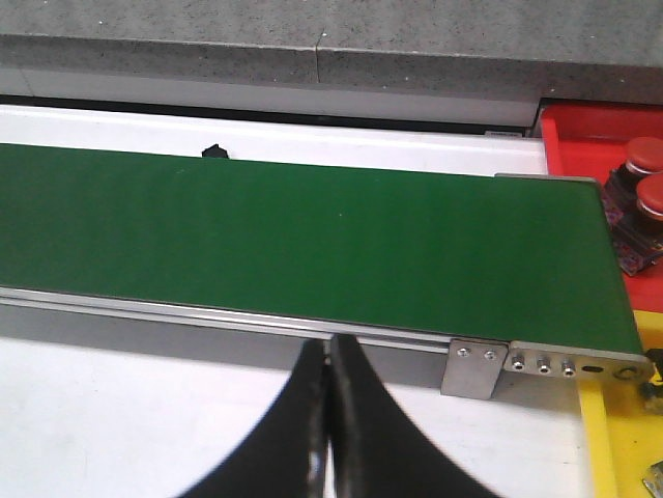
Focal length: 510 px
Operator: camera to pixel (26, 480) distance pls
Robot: 32.6 centimeters.
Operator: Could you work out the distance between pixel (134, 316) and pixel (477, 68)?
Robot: 36.8 centimeters.
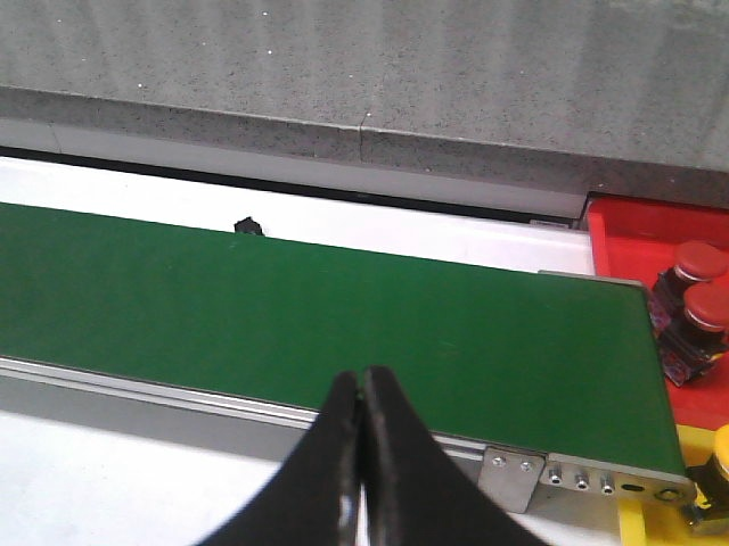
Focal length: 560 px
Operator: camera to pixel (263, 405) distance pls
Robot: 33.5 centimeters.
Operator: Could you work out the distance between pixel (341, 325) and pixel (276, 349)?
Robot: 4.7 centimeters.
